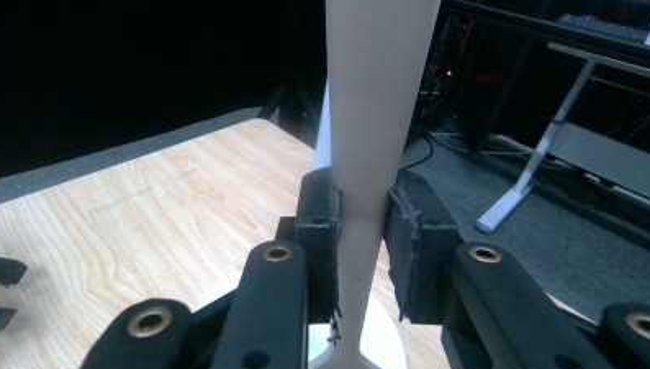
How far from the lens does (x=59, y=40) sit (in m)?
1.12

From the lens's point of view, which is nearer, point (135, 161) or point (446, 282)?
point (446, 282)

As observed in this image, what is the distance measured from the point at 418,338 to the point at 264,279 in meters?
0.35

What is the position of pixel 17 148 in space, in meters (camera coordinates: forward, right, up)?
(1.181, -1.028, 0.121)

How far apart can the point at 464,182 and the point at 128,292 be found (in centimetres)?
163.4

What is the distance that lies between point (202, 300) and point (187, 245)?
0.274ft

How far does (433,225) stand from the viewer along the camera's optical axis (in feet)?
0.25

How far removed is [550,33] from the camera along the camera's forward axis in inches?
34.25

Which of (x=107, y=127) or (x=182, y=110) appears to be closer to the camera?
(x=107, y=127)

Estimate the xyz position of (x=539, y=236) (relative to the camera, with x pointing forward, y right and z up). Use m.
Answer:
(1.462, 0.887, -0.216)

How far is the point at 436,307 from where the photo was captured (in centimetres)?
8.0

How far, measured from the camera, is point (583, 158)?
4.725 feet

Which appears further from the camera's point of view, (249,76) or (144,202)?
(249,76)

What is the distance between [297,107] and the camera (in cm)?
149.3

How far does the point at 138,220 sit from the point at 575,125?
1610mm

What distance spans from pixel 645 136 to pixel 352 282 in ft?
6.30

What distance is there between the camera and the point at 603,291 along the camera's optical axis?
1265mm

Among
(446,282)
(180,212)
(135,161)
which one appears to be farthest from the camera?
(135,161)

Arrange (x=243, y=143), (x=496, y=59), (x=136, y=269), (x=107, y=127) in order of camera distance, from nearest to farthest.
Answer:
(x=136, y=269)
(x=243, y=143)
(x=107, y=127)
(x=496, y=59)

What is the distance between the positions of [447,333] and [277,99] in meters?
1.50

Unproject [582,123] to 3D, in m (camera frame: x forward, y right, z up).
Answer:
(1.593, 1.162, 0.274)

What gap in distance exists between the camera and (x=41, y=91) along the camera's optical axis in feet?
3.77

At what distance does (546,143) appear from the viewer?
1.49 meters
